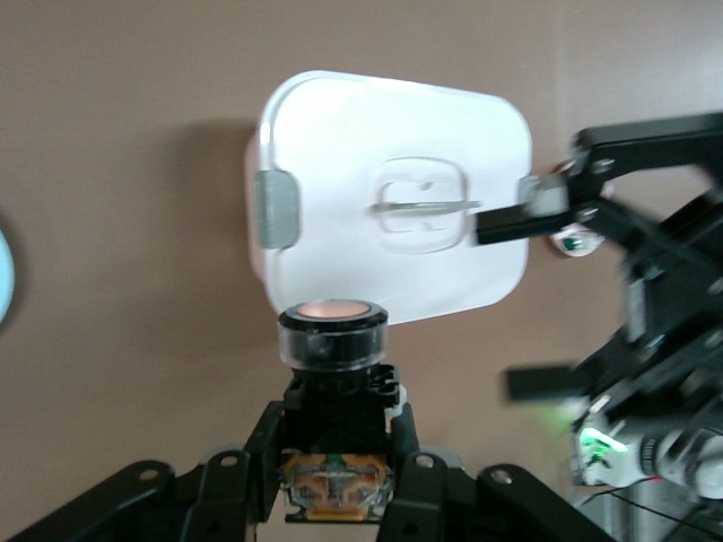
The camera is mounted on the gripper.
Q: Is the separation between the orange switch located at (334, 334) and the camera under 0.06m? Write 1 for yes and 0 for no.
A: 0
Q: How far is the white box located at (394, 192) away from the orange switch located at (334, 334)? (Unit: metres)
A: 0.317m.
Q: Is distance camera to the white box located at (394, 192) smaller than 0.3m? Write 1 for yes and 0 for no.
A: 0
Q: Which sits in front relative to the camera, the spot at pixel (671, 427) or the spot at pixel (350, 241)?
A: The spot at pixel (671, 427).
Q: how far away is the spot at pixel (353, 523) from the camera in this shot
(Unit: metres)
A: 0.137m.
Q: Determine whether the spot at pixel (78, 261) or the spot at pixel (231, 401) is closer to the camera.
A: The spot at pixel (78, 261).
